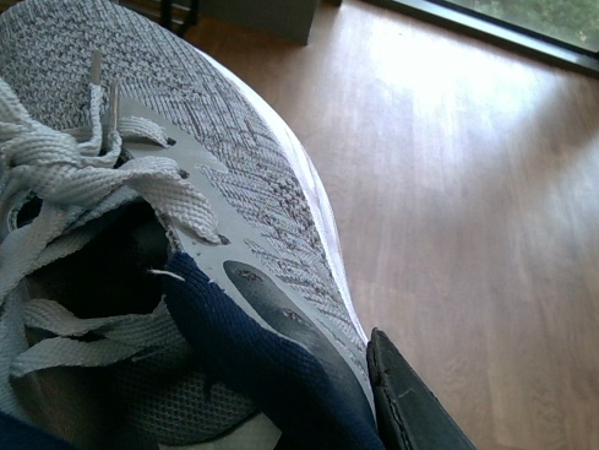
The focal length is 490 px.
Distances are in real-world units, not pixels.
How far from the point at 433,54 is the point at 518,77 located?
0.26 m

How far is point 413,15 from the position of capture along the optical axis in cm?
139.8

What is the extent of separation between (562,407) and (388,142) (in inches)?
22.03

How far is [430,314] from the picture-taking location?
0.73 meters

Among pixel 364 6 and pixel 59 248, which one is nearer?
pixel 59 248

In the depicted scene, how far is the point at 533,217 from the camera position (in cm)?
94.2

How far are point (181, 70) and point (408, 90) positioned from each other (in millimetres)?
1050

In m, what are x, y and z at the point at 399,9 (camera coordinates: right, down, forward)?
(0.288, -0.618, 1.394)

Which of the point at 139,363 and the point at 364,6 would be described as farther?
the point at 364,6

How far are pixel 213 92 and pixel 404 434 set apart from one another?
0.389ft

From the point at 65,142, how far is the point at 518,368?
2.453 ft

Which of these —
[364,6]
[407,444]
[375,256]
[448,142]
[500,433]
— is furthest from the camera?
[364,6]

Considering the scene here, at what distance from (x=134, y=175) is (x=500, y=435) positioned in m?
0.68

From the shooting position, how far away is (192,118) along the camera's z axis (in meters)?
0.14

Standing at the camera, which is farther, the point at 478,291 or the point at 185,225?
the point at 478,291

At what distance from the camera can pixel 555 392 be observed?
0.70 meters

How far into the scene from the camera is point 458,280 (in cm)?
78.6

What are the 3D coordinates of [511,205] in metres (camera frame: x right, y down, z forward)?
(0.419, -0.039, 0.946)

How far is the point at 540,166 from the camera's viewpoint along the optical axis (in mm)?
1069

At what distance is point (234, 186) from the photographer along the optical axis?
12.7 centimetres

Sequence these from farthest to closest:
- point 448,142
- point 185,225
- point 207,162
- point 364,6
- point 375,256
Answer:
point 364,6, point 448,142, point 375,256, point 207,162, point 185,225

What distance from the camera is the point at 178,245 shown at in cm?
8.6

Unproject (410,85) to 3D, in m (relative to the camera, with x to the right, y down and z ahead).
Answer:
(0.264, -0.330, 1.149)
